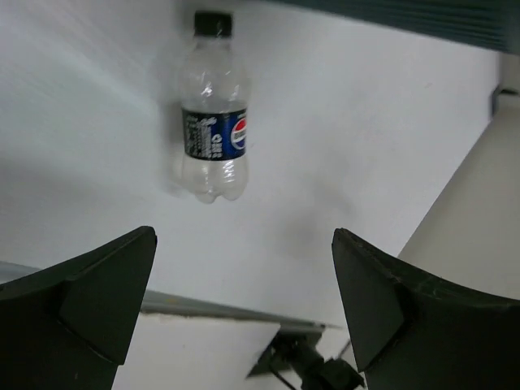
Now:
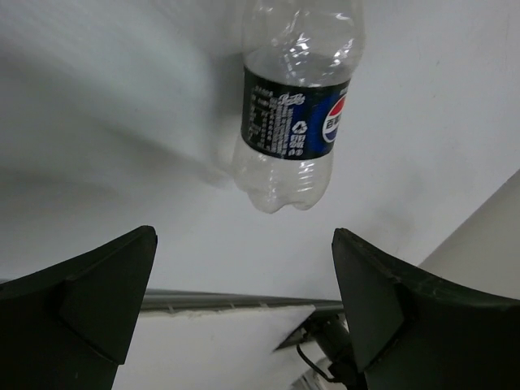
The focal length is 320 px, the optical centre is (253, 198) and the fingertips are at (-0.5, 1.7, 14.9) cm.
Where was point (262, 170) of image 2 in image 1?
[198, 170]
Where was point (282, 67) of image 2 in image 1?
[201, 103]
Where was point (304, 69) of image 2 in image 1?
[213, 103]
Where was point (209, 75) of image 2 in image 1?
[161, 116]
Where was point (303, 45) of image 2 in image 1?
[210, 90]
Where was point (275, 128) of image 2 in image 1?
[202, 140]
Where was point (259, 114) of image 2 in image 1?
[192, 133]
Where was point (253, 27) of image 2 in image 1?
[184, 85]
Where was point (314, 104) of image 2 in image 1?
[223, 123]
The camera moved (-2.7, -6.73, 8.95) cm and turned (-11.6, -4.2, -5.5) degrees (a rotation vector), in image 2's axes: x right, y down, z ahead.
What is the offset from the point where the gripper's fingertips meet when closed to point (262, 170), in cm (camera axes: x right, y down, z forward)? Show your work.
Same point in image 1: (198, 170)
Lens distortion: small
With the camera's turn undone = (198, 170) rotated by (11.6, 4.2, 5.5) degrees = (226, 99)
Disparity in y = 99 − 170 = -71 px
Pixels from centre = 99 − 198 = -99 px
Depth = (focal length × move down − pixels from centre × move ahead) ÷ disparity = (320 × (-6.73) − (-99) × 8.95) ÷ (-71) = (-2153.6 − (-886.05)) ÷ (-71) = -1267.55 ÷ (-71) = 17.9 cm
Right of the camera = (x − centre x) × depth ÷ focal length = (262 − 253) × 17.9 ÷ 320 = 0.5 cm
Down from the camera = (y − centre y) × depth ÷ focal length = (170 − 198) × 17.9 ÷ 320 = -1.6 cm
Offset = (right, down, depth) − fingertips = (0.5, -1.6, 17.9) − (-0.5, 1.7, 14.9) = (1.0, -3.3, 3.0) cm
Between the fingers? no
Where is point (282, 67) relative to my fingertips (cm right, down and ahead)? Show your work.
Same point in image 1: (201, 103)
Lens distortion: small
With the camera's turn undone = (201, 103) rotated by (11.6, 4.2, 5.5) degrees = (235, 24)
Disparity in x = 235 − 282 = -47 px
Pixels from centre = 235 − 253 = -18 px
Depth = (focal length × move right − pixels from centre × move ahead) ÷ disparity = (320 × (-2.7) − (-18) × 8.95) ÷ (-47) = (-864 − (-161.1)) ÷ (-47) = -702.9 ÷ (-47) = 15.0 cm
Right of the camera = (x − centre x) × depth ÷ focal length = (282 − 253) × 15.0 ÷ 320 = 1.4 cm
Down from the camera = (y − centre y) × depth ÷ focal length = (67 − 198) × 15.0 ÷ 320 = -6.1 cm
Offset = (right, down, depth) − fingertips = (1.4, -6.1, 15.0) − (-0.5, 1.7, 14.9) = (1.9, -7.8, 0.1) cm
Between the fingers? no
